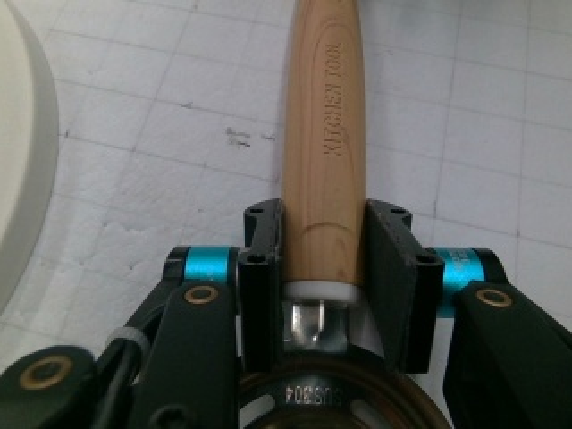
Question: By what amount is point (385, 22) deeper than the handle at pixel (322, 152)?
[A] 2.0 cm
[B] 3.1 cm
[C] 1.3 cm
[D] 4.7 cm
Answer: D

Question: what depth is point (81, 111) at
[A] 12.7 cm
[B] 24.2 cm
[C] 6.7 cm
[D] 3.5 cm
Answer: A

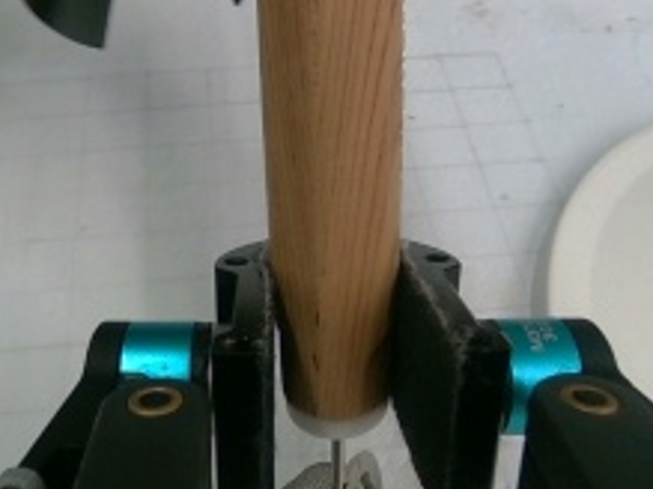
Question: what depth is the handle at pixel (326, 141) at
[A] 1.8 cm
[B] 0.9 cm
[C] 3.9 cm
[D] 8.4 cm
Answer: D

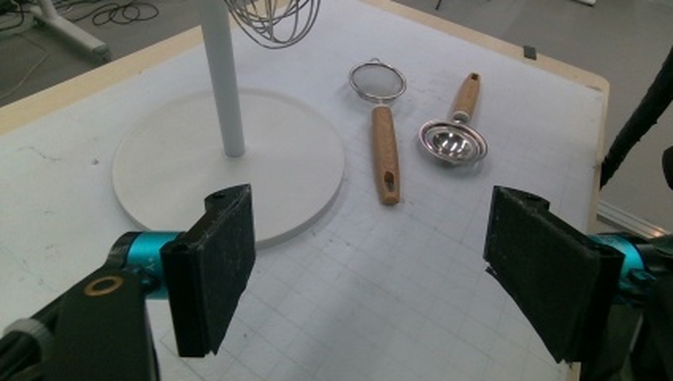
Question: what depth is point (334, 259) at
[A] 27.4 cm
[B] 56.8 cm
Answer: A

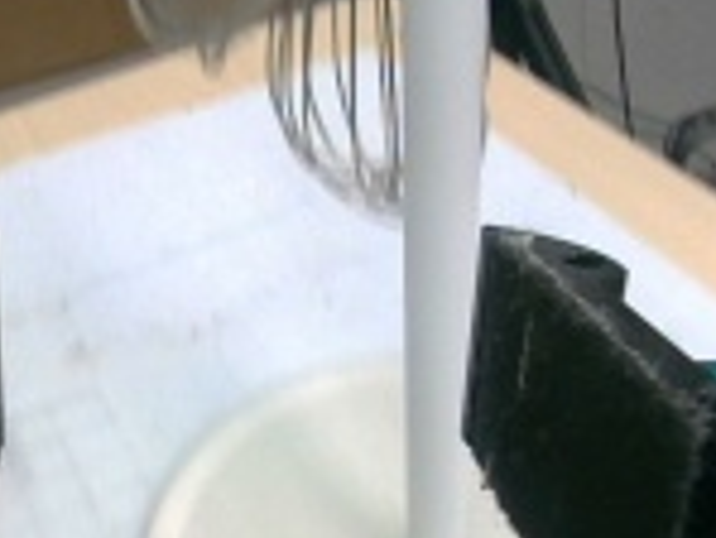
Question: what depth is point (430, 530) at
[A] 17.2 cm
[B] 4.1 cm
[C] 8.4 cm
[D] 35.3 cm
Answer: D

